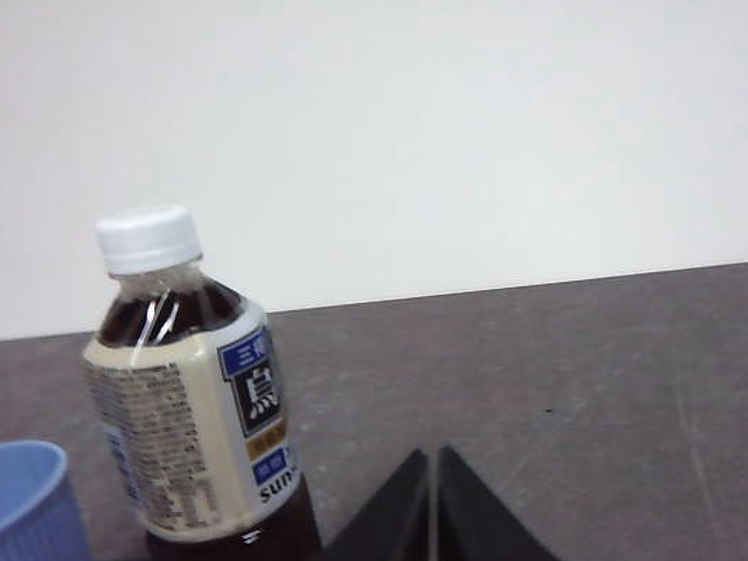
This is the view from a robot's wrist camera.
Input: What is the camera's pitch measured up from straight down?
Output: 73 degrees
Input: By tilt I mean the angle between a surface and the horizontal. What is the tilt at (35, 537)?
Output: 85 degrees
